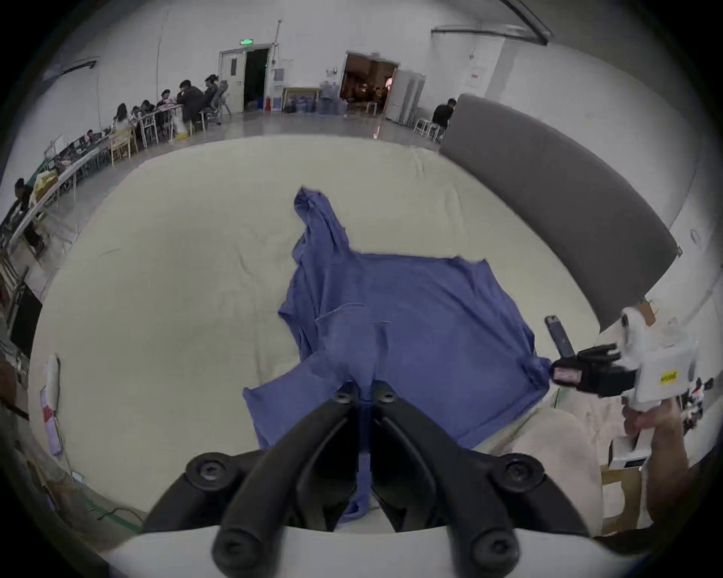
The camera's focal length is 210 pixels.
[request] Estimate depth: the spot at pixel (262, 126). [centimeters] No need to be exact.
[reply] 303
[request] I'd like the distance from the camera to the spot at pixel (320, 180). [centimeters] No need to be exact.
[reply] 63
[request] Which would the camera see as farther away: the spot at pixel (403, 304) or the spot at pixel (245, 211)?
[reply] spot at pixel (245, 211)
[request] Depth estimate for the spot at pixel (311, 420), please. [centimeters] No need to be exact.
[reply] 7
